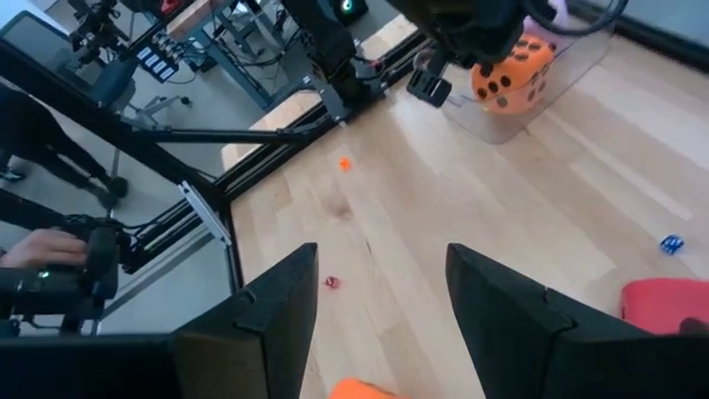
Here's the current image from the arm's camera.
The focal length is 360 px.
Input: Is the gap between the fingertips and the small blue die at x=672, y=243 smaller than 33 inches?
Output: yes
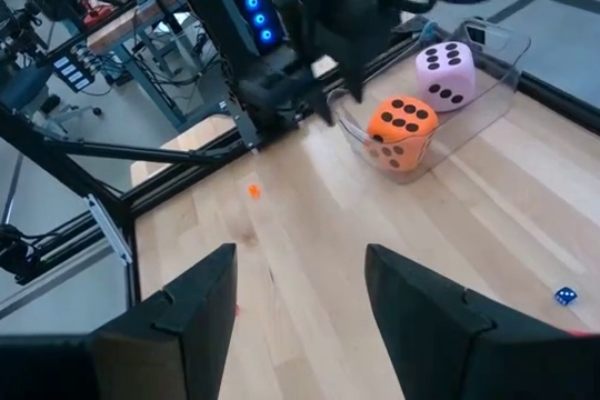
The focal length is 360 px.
Input: Is the gap between the fingertips and the small blue die at x=566, y=295 smaller than 28 inches?
Output: yes
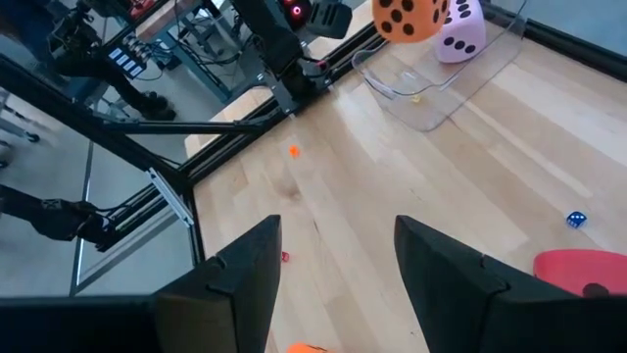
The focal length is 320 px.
Input: Is the gap between the fingertips and the small blue die at x=575, y=219 smaller than 20 inches?
Output: yes
